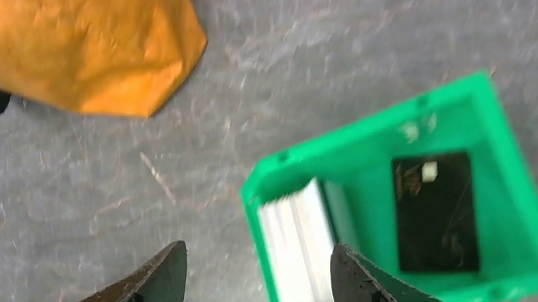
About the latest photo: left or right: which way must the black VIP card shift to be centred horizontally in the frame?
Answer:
left
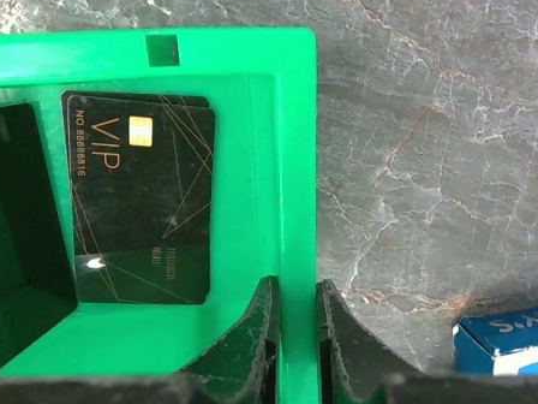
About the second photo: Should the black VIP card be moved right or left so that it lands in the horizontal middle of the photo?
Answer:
right
